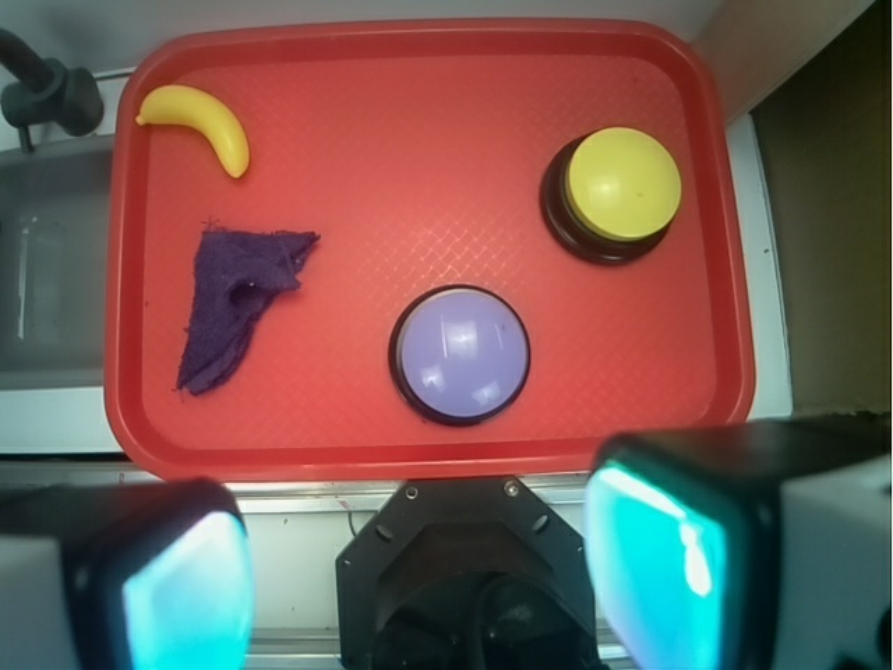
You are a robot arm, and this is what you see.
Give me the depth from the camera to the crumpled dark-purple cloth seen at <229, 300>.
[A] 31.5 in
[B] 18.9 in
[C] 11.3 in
C

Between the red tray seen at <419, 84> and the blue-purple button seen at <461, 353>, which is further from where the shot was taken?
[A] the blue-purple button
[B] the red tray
B

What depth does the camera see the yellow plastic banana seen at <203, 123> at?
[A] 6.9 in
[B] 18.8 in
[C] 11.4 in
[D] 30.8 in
C

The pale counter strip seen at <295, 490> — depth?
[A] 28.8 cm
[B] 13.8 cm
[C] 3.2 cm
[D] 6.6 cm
A

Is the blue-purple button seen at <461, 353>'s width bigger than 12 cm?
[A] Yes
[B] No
B

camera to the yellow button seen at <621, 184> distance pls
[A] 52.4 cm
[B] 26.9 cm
B

